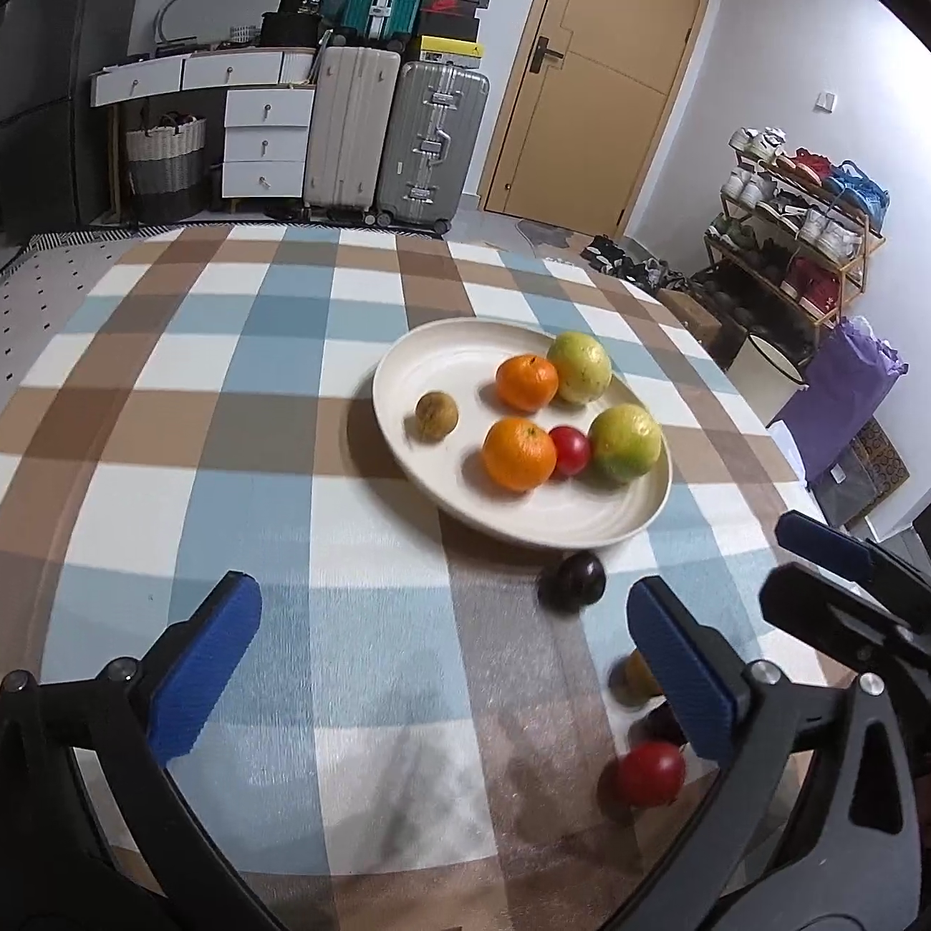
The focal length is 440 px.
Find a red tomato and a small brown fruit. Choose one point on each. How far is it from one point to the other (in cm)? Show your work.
Red tomato: at (572, 444), depth ~ 25.0 cm
Small brown fruit: at (437, 415), depth ~ 24.8 cm
Gap across the image ~ 8.0 cm
Depth gap = 25.0 - 24.8 = 0.2 cm
Total distance = sqrt(gap across the image**2 + depth gap**2) = sqrt(8.0**2 + 0.2**2) = 8.0 cm
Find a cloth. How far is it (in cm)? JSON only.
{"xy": [402, 754], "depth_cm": 14.4}
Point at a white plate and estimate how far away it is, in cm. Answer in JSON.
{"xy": [453, 357], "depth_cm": 31.4}
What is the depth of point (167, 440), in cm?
21.9
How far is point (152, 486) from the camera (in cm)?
19.6
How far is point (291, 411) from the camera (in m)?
0.256
